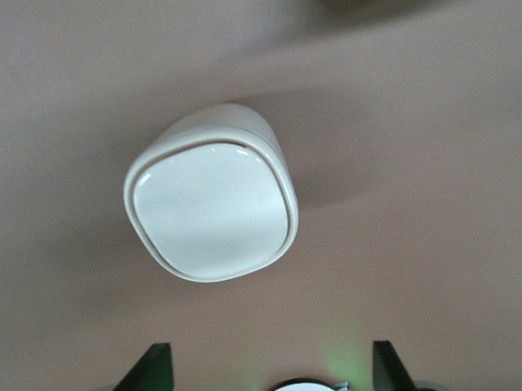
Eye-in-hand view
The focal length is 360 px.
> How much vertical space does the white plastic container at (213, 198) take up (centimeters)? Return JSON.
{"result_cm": 14.0}
